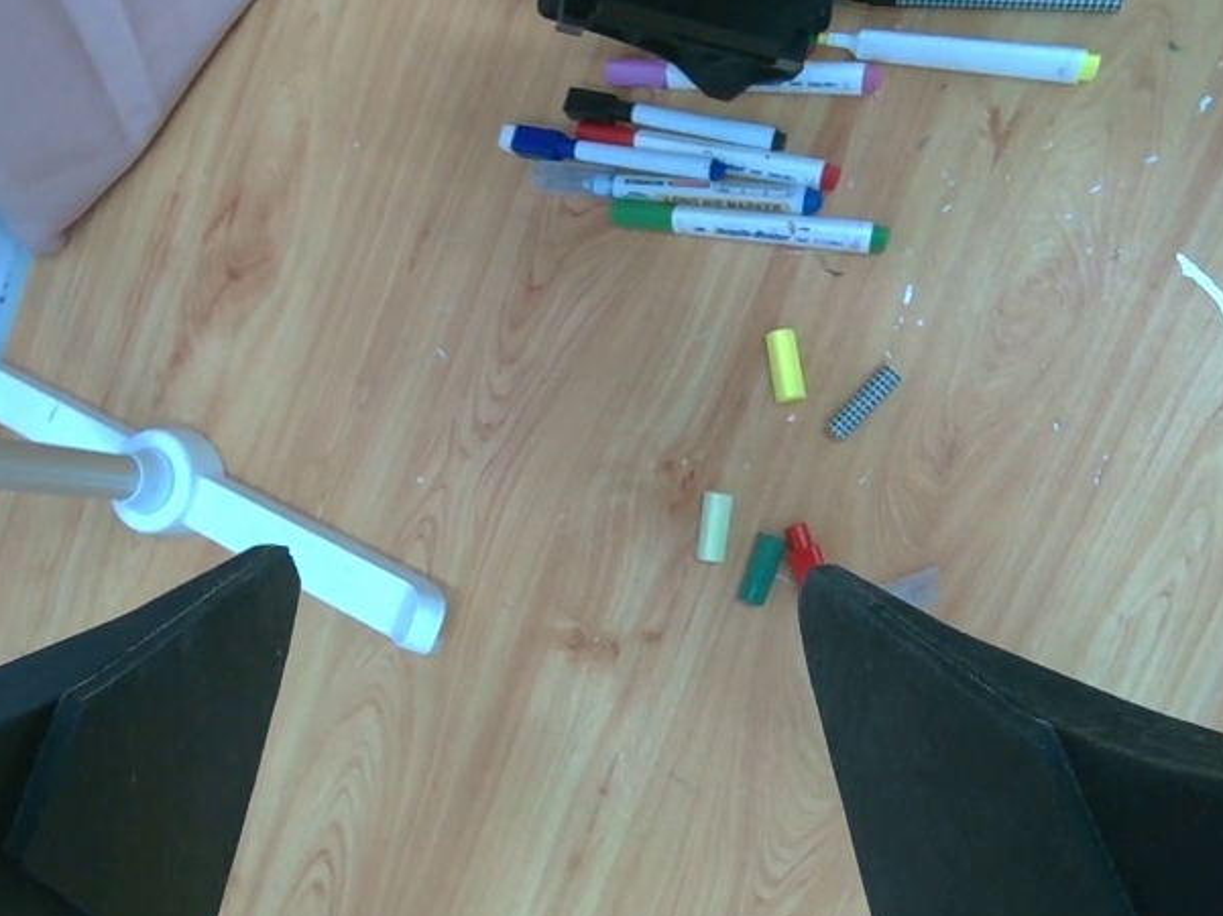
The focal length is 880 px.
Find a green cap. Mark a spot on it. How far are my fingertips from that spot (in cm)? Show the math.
Where the fingertips would meet: pixel (542, 574), depth ≈ 14.9 cm
Green cap: pixel (768, 546), depth ≈ 37.7 cm
Forward = object depth - fingertip depth = 37.7 - 14.9 = 22.8 cm
Right of the fingertips ≈ 9.6 cm
Down from the fingertips ≈ 1.6 cm
Total distance = √(forward² + right² + down²) = √(22.8² + 9.6² + 1.6²) = 24.8 cm
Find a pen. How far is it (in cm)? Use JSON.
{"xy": [534, 141], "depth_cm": 41.7}
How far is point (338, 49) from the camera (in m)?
0.472
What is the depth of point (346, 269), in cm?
46.6
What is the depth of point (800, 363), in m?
0.384
